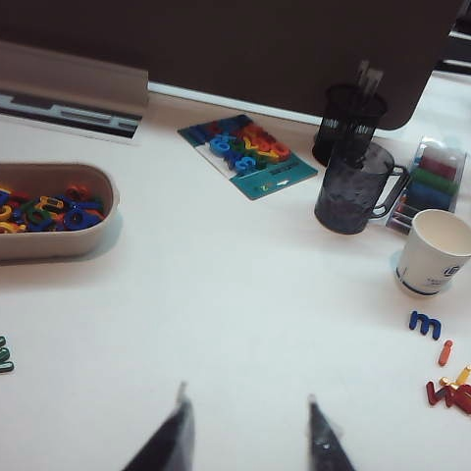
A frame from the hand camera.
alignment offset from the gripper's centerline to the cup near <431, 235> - 16.2 cm right; 18.4 cm down.
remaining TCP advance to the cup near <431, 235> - 37.2 cm.
